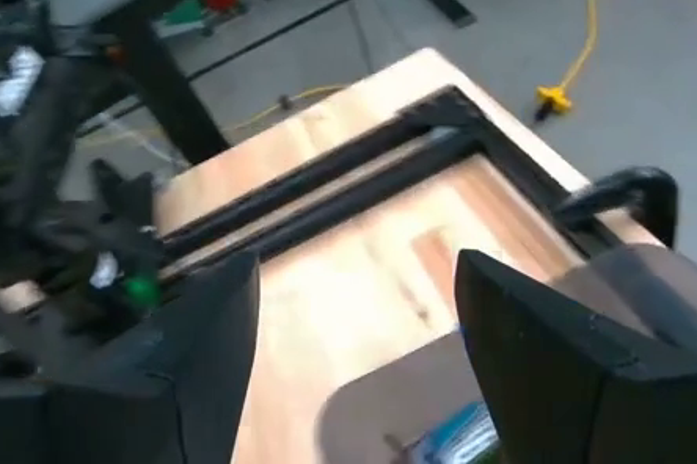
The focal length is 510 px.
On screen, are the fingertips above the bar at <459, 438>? Yes.
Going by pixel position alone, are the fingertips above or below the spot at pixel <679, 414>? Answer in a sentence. In the picture, the fingertips are above the spot at pixel <679, 414>.
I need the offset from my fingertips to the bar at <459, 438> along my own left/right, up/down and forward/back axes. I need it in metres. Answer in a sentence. Relative to the jaws and in their own frame, the bar at <459, 438> is 0.068 m to the right, 0.165 m down and 0.109 m forward.
